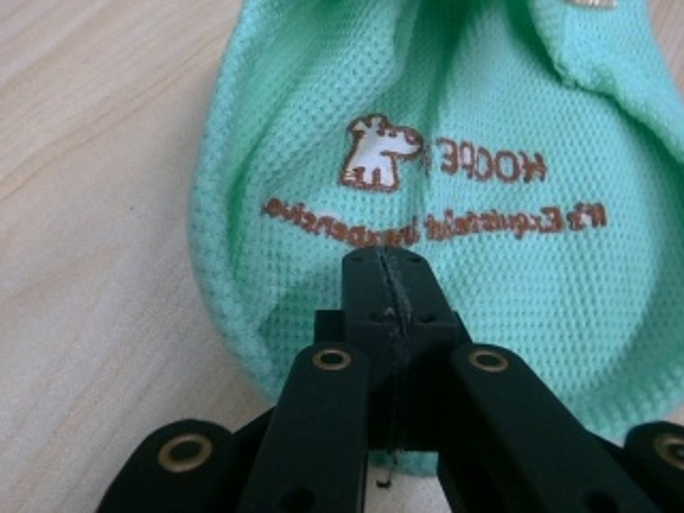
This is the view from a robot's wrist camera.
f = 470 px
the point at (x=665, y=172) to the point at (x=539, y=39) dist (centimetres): 4.8
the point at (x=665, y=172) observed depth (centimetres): 12.0
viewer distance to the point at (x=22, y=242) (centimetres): 10.9
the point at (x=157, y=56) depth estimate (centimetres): 13.1
